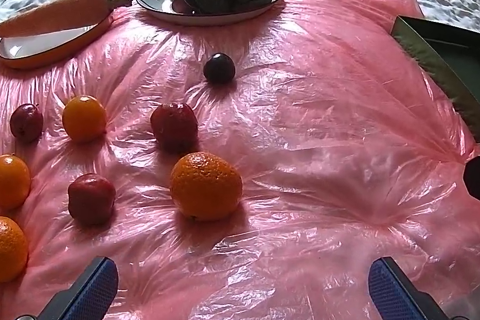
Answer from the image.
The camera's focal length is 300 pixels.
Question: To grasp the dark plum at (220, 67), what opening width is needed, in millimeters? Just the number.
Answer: 28

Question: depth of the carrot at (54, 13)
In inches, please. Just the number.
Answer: 10.8

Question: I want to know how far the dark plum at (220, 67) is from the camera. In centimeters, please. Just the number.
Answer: 24.1

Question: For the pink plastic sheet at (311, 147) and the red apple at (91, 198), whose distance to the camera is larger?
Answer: pink plastic sheet

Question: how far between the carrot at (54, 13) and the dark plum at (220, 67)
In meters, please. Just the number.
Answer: 0.238

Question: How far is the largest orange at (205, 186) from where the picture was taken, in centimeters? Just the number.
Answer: 16.5

